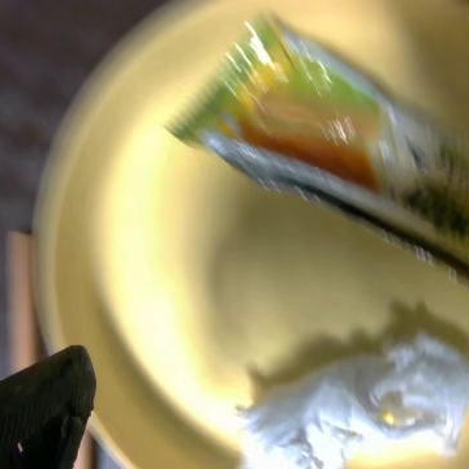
Q: Is the gripper lined up with the wrapper at [292, 116] to within 3 cm? True or false?
A: False
Q: With 13 cm more along my pointing direction, would I still be short of the wrapper at [292, 116]? True or false?
A: False
Q: Left or right: where is the plate at [216, 284] relative to the jaws? Reply in plain English.
A: Horizontally, the plate at [216, 284] is offset from the gripper to the left.
